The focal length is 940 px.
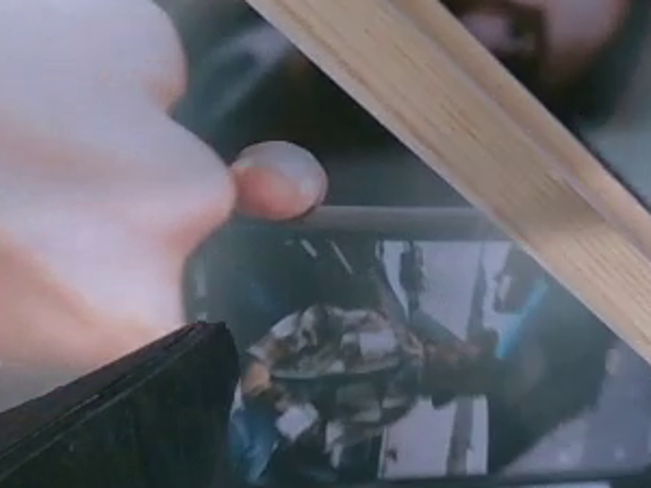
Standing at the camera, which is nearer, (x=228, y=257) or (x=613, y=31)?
(x=613, y=31)

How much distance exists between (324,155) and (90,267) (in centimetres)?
5.1

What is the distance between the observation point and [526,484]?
0.219 meters

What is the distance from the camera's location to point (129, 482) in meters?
0.120

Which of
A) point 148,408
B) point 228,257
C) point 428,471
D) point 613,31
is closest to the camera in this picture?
point 148,408

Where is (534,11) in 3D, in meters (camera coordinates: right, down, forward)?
(0.039, -0.044, 0.171)

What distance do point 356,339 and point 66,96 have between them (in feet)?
0.242

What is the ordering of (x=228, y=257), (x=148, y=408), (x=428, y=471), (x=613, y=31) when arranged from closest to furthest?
(x=148, y=408) < (x=613, y=31) < (x=228, y=257) < (x=428, y=471)

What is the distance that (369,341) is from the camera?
0.670 ft

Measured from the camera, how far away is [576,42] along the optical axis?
0.568 ft

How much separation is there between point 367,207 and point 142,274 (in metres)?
0.046

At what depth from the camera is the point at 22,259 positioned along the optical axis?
0.654 feet

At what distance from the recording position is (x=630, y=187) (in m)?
0.185

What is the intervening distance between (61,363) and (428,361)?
0.243 feet

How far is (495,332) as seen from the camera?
0.202 meters

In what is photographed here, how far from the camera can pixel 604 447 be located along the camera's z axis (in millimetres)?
213

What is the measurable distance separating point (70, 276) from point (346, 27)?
76 mm

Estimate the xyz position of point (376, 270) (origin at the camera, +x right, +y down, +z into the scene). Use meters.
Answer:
(0.011, 0.005, 0.196)

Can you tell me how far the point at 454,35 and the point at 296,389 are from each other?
0.276 feet

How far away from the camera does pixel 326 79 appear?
18.0 cm

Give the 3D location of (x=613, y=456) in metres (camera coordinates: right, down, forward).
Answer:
(0.067, 0.051, 0.215)

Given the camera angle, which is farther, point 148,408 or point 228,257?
point 228,257

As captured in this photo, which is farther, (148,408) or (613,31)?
(613,31)
